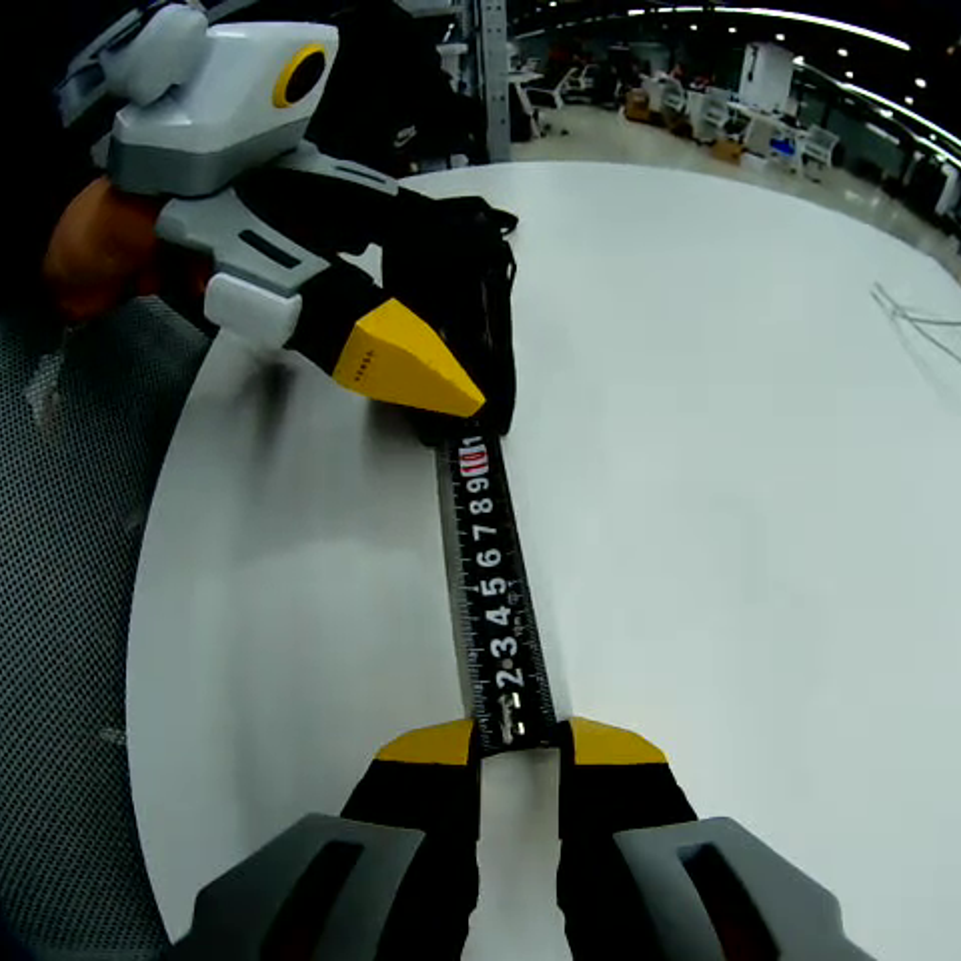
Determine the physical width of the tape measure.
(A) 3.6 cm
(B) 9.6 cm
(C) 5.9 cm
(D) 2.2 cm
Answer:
(D)
